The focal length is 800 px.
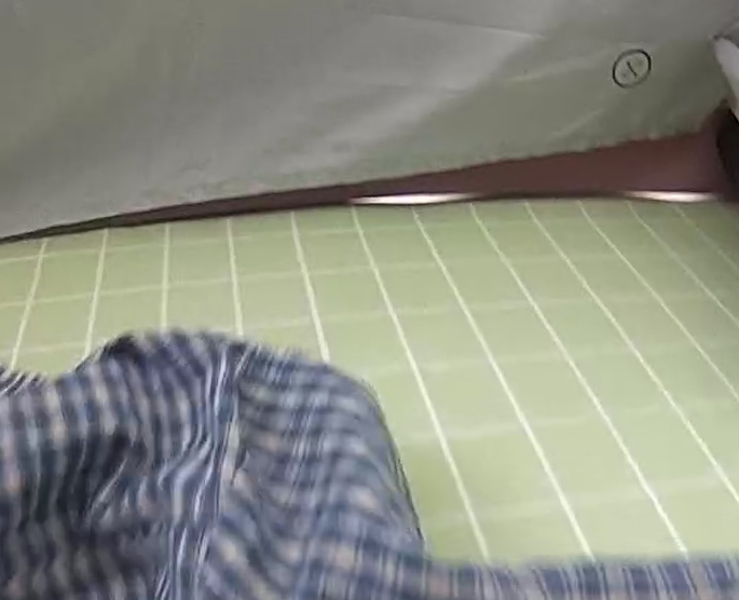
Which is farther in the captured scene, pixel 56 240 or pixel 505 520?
pixel 56 240

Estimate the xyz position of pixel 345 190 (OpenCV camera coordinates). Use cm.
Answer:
(-1.5, -6.9, 51.0)

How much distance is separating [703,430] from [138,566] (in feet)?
0.781

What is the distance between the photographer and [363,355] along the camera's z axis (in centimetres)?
36.7

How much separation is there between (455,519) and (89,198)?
1.062 feet

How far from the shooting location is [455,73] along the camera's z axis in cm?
50.9

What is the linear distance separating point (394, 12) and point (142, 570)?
0.362 metres

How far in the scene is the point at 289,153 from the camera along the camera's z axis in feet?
1.671

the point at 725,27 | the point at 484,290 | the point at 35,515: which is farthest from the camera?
the point at 725,27

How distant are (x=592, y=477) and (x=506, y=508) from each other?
0.133 ft

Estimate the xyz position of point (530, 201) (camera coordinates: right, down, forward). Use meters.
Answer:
(0.101, -0.064, 0.509)

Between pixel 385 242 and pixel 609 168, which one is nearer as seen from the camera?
pixel 385 242

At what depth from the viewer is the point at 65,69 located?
1.446ft

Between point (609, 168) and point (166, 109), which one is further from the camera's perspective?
point (609, 168)

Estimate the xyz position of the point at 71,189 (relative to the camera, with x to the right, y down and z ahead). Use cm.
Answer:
(-18.4, -7.3, 48.0)

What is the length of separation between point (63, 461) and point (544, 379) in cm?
21.2

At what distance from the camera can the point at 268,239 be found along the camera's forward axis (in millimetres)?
457

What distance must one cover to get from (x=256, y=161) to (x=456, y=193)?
12.9 centimetres

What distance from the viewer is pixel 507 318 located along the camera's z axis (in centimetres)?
39.3

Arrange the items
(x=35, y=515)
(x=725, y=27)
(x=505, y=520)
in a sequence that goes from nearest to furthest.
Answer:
(x=35, y=515), (x=505, y=520), (x=725, y=27)

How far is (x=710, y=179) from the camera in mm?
572

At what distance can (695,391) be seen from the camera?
1.151ft

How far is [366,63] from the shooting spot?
49.1cm
